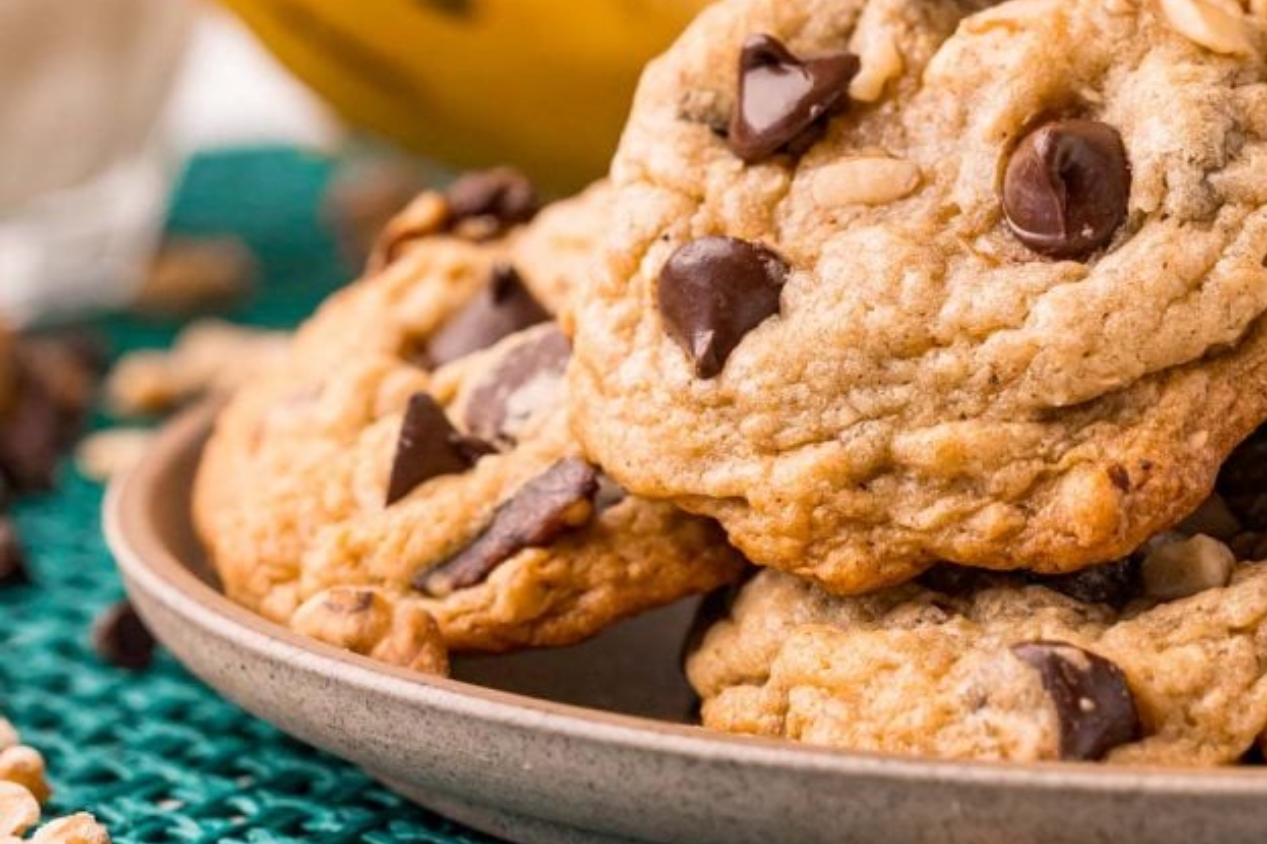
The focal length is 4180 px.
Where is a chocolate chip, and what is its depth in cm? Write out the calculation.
Location: (519, 525)
Endpoints: (426, 594), (594, 470)
Size in pixels = sqrt((594 - 426)^2 + (594 - 470)^2) = 209 px
Real size: about 1.8 cm
Distance = focal length * real size / size in pixels = 4180 * 1.8 / 209 = 36.0 cm
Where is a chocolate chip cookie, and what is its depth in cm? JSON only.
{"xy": [997, 222], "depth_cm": 35.1}
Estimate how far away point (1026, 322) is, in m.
0.344
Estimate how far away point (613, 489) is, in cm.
36.0
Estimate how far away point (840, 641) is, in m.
0.343
